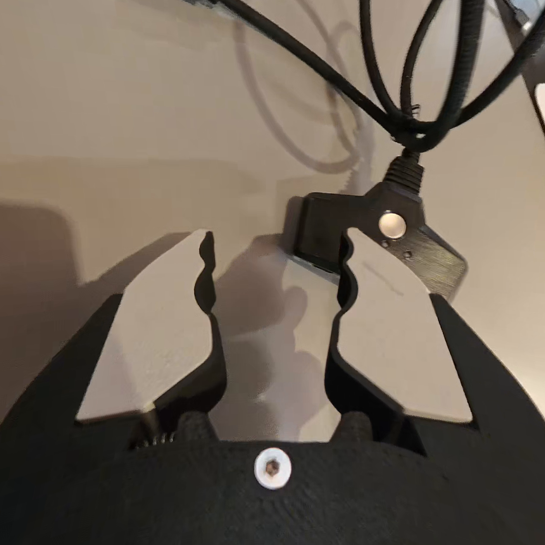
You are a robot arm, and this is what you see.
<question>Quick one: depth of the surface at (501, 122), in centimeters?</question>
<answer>Approx. 31.0 cm</answer>
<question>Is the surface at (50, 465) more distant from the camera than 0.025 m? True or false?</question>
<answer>True</answer>
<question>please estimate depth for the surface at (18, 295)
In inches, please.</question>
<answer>Approx. 5.0 in</answer>
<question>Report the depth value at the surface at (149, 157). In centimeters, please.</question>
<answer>Approx. 15.7 cm</answer>
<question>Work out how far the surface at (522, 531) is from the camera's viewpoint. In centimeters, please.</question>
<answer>Approx. 4.8 cm</answer>
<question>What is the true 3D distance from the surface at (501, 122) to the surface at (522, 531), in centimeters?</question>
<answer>Approx. 38.5 cm</answer>
